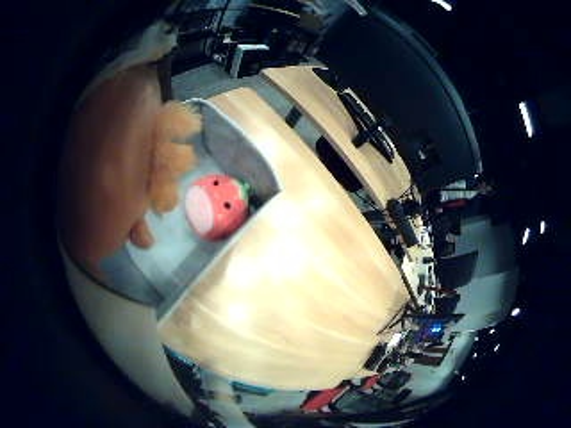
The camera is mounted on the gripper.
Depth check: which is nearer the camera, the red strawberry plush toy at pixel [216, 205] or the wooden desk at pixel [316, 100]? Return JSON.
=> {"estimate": "red strawberry plush toy"}
